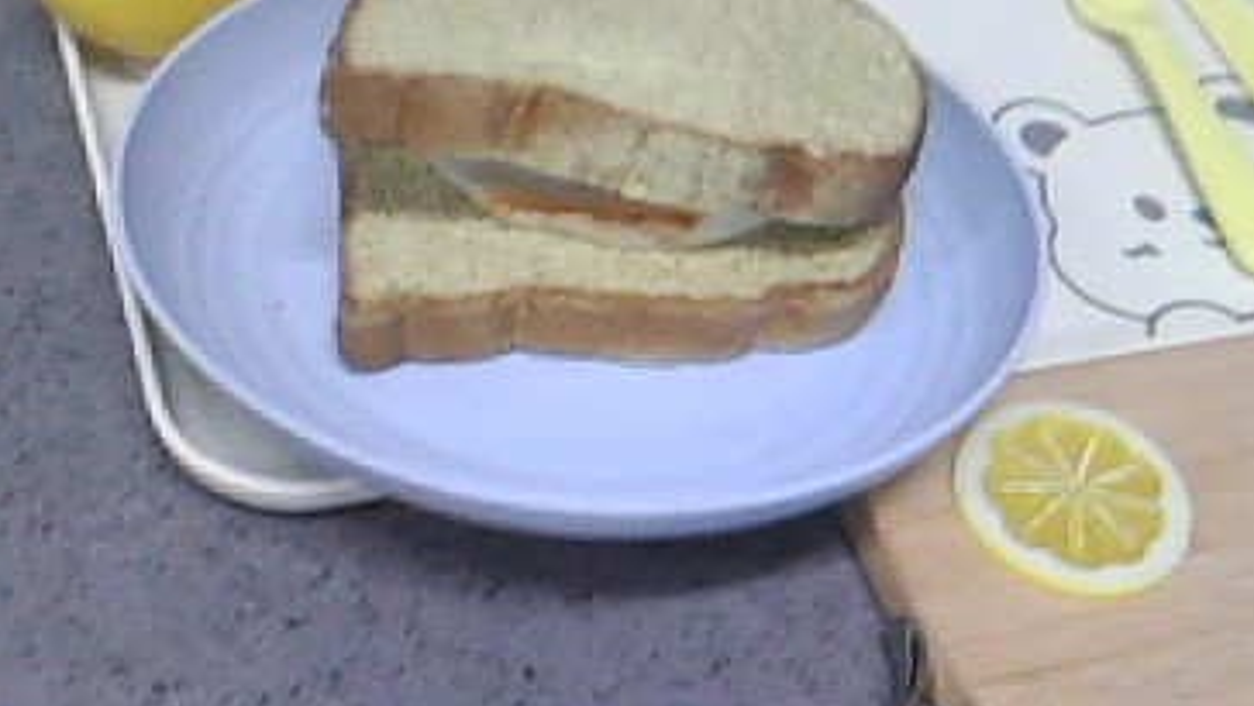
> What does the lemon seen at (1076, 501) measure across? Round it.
Roughly 6 cm.
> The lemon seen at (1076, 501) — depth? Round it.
Roughly 40 cm.
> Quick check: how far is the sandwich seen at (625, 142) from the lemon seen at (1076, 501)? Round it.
Roughly 13 cm.
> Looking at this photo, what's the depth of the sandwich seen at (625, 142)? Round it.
Roughly 37 cm.
